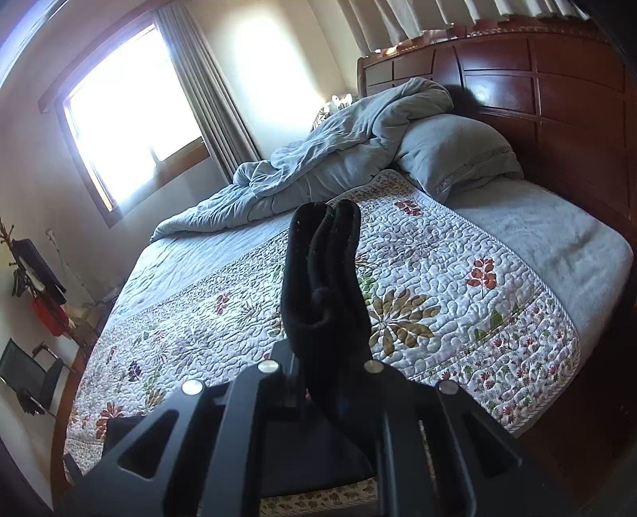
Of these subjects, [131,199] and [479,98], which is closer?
[479,98]

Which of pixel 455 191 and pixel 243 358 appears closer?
pixel 243 358

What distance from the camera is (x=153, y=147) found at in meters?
1.720

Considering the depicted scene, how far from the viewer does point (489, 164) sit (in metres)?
0.585

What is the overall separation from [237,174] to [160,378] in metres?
1.151

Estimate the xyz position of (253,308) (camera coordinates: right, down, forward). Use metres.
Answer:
(-0.169, 0.121, 0.594)

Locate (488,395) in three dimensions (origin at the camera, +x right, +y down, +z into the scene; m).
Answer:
(0.244, 0.196, 0.247)

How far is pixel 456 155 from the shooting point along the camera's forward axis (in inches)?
22.73

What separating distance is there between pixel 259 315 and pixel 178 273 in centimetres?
70.4

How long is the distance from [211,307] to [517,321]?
769mm

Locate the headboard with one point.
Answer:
(537, 99)

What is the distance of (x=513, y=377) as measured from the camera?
0.804 feet

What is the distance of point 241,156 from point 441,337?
1.961 m

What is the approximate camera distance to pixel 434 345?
0.344 m

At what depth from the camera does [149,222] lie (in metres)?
1.955

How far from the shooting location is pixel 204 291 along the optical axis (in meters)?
0.785

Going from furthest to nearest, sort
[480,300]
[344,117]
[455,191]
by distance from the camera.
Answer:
[344,117], [455,191], [480,300]

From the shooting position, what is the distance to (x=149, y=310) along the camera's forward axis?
2.782ft
